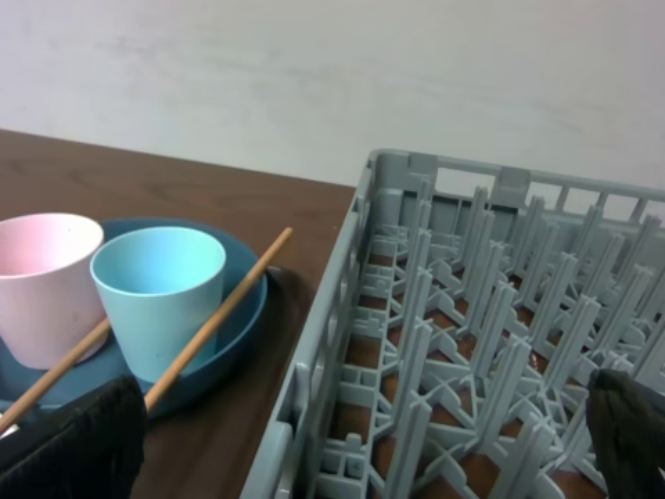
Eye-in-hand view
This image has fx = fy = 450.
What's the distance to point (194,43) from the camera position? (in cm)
56.7 centimetres
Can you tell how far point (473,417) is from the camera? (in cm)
28.2 centimetres
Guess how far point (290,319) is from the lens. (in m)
0.371 metres
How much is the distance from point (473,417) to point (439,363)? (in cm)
4.3 centimetres
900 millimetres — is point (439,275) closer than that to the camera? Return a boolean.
True
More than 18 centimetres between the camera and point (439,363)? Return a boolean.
True
